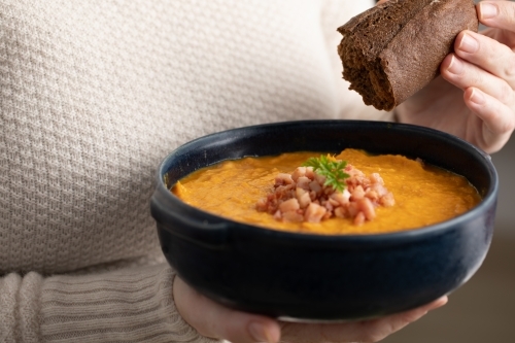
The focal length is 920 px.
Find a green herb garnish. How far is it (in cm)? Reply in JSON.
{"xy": [330, 171], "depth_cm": 50.4}
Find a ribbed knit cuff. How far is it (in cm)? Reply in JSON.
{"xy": [113, 307], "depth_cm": 57.0}
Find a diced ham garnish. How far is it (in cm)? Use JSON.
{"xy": [323, 198], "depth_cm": 49.7}
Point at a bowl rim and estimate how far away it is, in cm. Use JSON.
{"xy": [332, 237], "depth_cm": 42.9}
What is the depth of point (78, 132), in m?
0.58
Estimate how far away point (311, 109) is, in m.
0.68
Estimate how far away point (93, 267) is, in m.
0.63
